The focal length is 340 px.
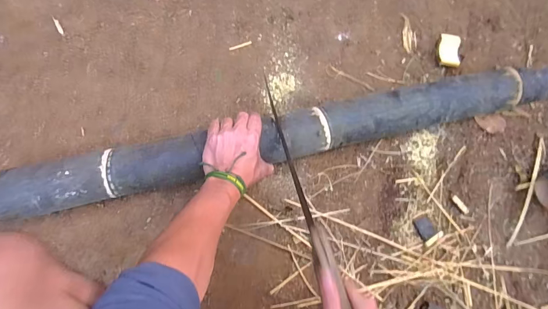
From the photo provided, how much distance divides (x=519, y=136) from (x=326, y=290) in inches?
22.55

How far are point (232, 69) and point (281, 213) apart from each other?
283mm

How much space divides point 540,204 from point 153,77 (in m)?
0.799

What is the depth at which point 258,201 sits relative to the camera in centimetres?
63.4

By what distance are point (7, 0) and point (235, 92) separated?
1.350 feet

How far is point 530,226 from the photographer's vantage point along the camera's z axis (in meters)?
0.710

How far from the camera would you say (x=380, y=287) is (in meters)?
0.670

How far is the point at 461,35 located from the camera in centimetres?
69.4

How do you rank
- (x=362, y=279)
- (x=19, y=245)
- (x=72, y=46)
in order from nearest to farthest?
(x=19, y=245) < (x=72, y=46) < (x=362, y=279)

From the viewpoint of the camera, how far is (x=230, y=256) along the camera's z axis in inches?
24.74

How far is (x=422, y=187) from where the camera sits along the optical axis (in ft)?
2.250

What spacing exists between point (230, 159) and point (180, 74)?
207 mm

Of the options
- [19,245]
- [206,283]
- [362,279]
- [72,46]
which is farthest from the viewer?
[362,279]

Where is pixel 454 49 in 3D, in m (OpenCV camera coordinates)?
(0.353, -0.207, 0.670)

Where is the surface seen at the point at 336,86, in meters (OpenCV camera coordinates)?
(0.119, -0.132, 0.654)

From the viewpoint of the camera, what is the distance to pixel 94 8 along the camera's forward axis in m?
0.583

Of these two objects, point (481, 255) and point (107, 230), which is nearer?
point (107, 230)

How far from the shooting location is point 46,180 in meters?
0.502

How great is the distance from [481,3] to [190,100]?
2.032 feet

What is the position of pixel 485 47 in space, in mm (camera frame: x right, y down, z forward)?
(438, -222, 709)

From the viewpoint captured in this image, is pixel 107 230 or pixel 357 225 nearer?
pixel 107 230

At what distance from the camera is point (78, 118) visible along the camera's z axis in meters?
0.584

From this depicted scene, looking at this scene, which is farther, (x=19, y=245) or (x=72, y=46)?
(x=72, y=46)
